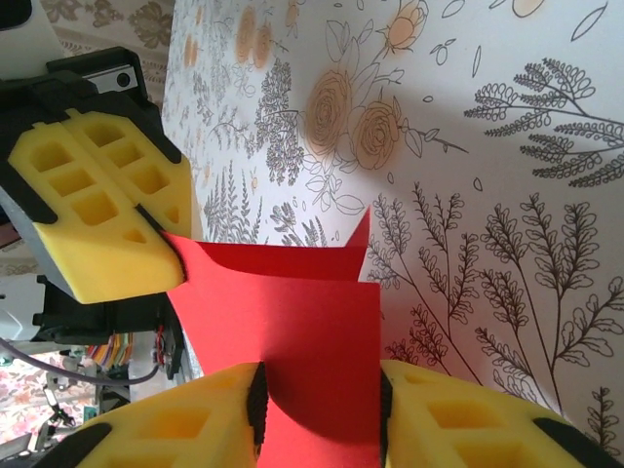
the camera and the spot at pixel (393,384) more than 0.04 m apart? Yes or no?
yes
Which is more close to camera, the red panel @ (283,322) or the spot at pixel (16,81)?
the red panel @ (283,322)
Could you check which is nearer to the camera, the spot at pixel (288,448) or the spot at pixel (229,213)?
the spot at pixel (288,448)
